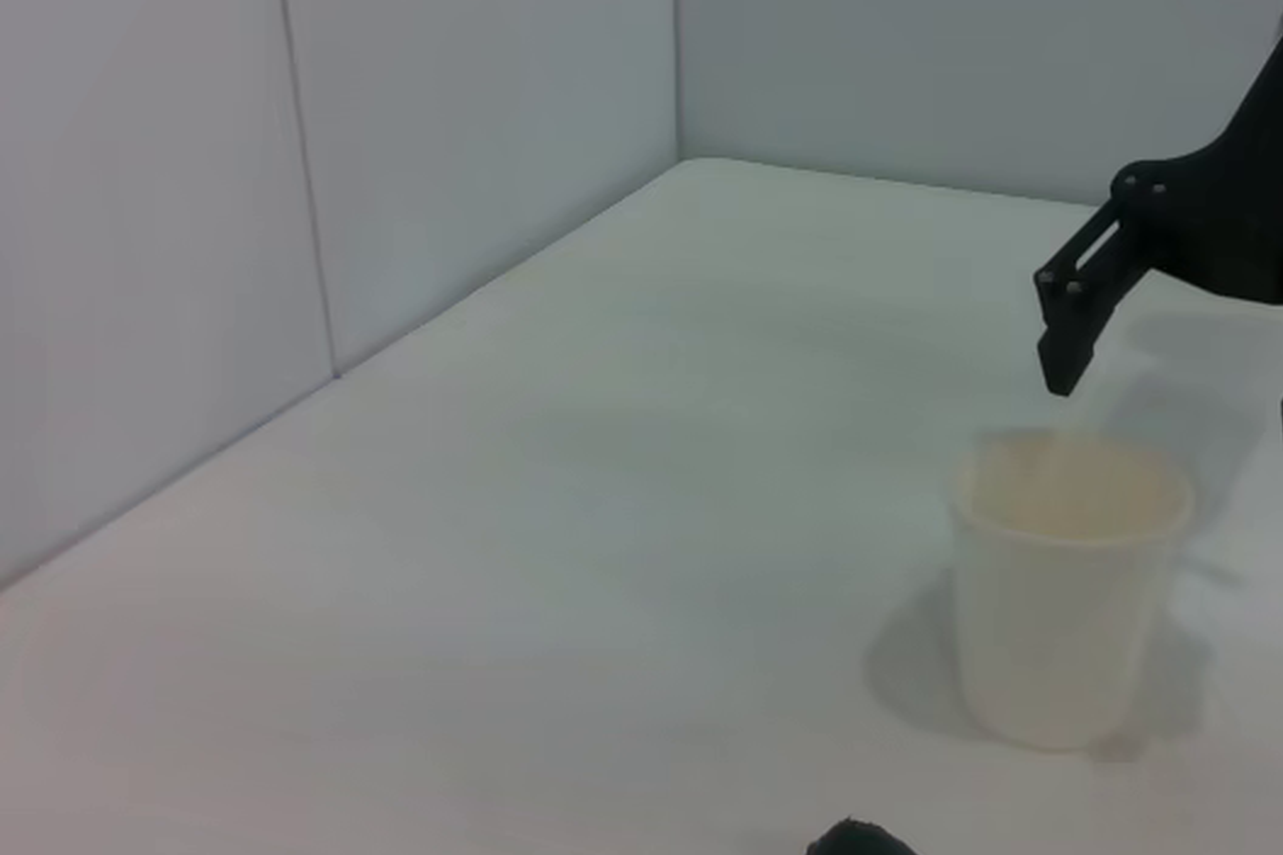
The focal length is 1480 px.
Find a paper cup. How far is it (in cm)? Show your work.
Location: (1063, 586)
Edge pixels: (1014, 742), (1091, 433)
Span in the image = √((1091 − 1014)² + (742 − 433)²) = 318 px
True span ≈ 9.9 cm
Depth = focal length × true span / span in the image = 1480 × 9.9 / 318 = 46.1 cm
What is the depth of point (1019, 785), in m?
0.445
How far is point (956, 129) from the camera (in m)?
0.934
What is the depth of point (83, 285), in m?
0.539
